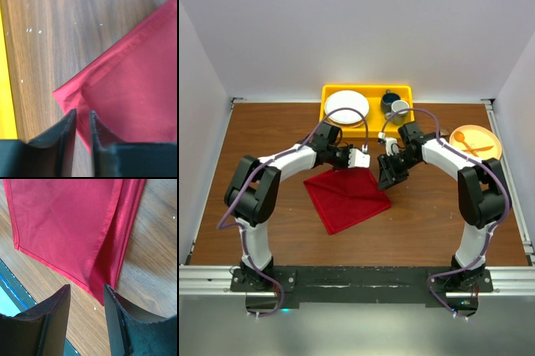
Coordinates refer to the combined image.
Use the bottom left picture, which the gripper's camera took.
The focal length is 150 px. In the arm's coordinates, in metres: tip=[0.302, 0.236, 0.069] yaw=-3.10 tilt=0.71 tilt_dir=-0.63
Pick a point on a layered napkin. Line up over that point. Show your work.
Layered napkin: pixel (58, 220)
Where the gripper would land: (110, 267)
Error right in the image: about -0.088 m
Error up in the image: about 0.054 m
Image right, in the arm's axes = (cos(yaw), sin(yaw)) = (cos(-3.10), sin(-3.10)) = (-0.999, -0.042)
Image up, in the arm's axes = (-sin(yaw), cos(yaw)) = (0.042, -0.999)
Move = error right * image right + error up * image up = -0.088 * (-0.999, -0.042) + 0.054 * (0.042, -0.999) = (0.090, -0.050) m
New position = tip + move = (0.302, 0.236) + (0.090, -0.050) = (0.392, 0.186) m
Distance to move = sqrt(0.090^2 + (-0.050)^2) = 0.103 m
Lined up to begin with (within 0.02 m)? 0.103 >= 0.02, so no
